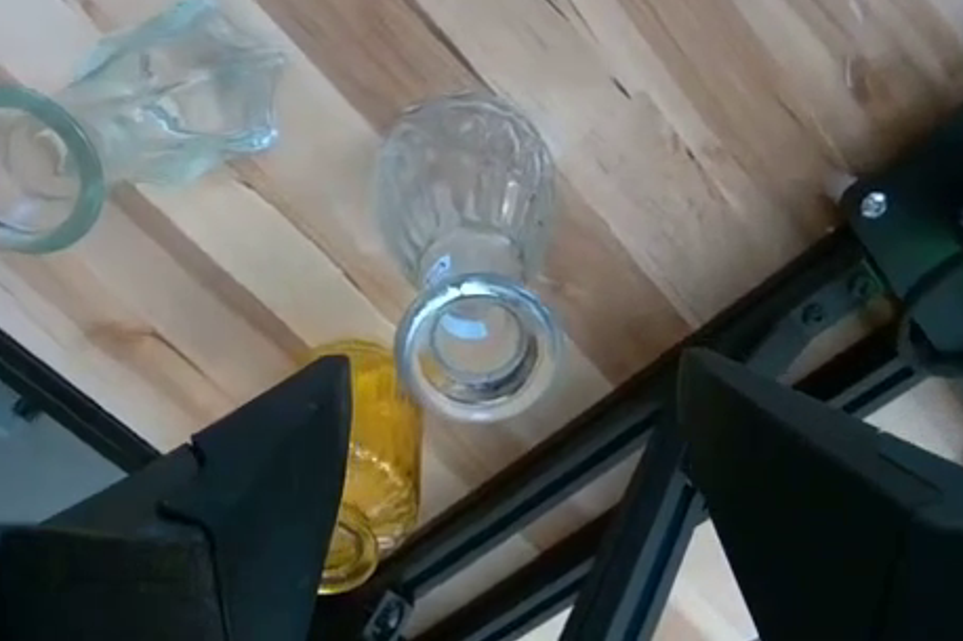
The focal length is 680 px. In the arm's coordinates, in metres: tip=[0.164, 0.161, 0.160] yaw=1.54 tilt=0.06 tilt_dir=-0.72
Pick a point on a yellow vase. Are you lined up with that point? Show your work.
Yellow vase: pixel (381, 494)
Where the gripper would land: (512, 299)
Gap right in the image ~ -0.040 m
Gap up in the image ~ -0.105 m
Image right, in the arm's axes = (cos(yaw), sin(yaw)) = (cos(1.54), sin(1.54)) = (0.031, 1.000)
Image up, in the arm's axes = (-sin(yaw), cos(yaw)) = (-1.000, 0.031)
Move = gap right * image right + gap up * image up = -0.040 * (0.031, 1.000) + (-0.105) * (-1.000, 0.031) = (0.104, -0.043) m
Goal = tip + move = (0.164, 0.161) + (0.104, -0.043) = (0.268, 0.118) m
Distance to move = sqrt(0.104**2 + (-0.043)**2) = 0.113 m
Lined up (within 0.02 m)? 0.113 >= 0.02, so no
